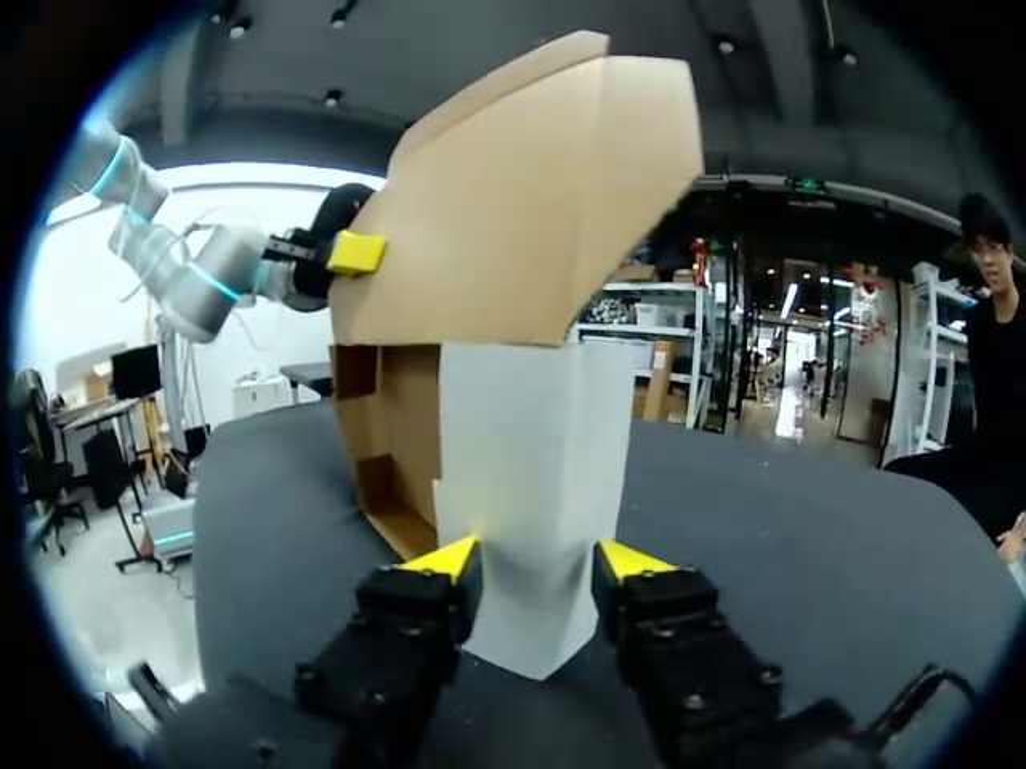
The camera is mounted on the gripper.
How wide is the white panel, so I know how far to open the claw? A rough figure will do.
around 6 cm
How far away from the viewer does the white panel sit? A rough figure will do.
around 9 cm
